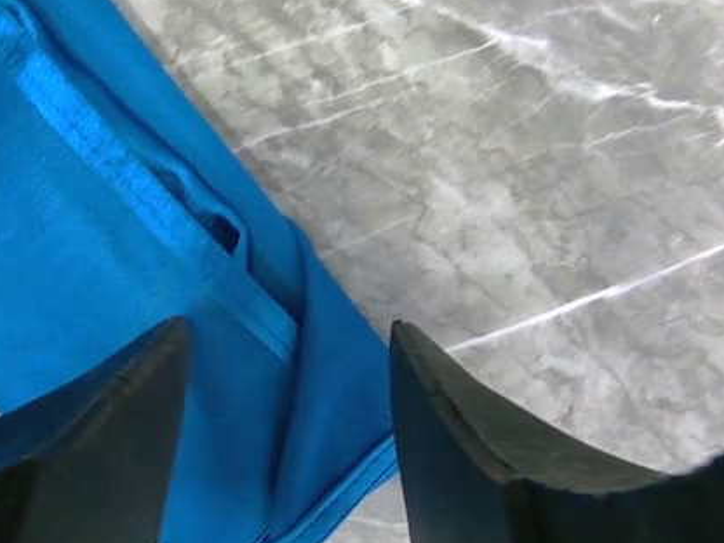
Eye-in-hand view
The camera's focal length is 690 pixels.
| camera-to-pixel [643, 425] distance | 229 mm |
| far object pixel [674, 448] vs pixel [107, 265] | Pixel [674, 448] |
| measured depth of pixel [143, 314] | 155 mm |
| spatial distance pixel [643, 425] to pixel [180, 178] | 168 mm |
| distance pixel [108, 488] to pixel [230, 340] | 68 mm |
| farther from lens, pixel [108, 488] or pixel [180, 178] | Pixel [180, 178] |
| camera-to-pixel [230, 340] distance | 158 mm |
